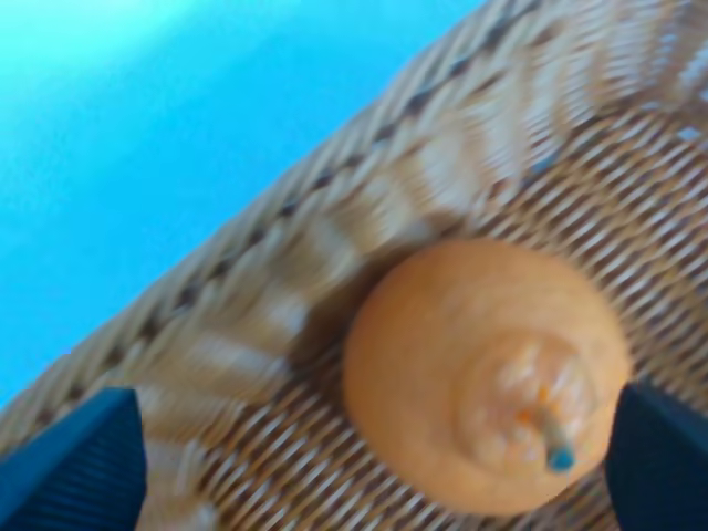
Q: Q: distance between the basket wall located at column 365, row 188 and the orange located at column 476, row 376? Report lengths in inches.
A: roughly 2.2 inches
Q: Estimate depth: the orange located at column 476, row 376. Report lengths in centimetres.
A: roughly 17.1 centimetres
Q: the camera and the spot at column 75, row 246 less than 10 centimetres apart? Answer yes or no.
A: no
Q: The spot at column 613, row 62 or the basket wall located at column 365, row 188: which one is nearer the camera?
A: the basket wall located at column 365, row 188
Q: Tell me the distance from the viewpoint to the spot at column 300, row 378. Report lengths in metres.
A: roughly 0.238 metres
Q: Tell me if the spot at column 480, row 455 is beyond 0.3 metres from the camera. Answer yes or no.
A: no
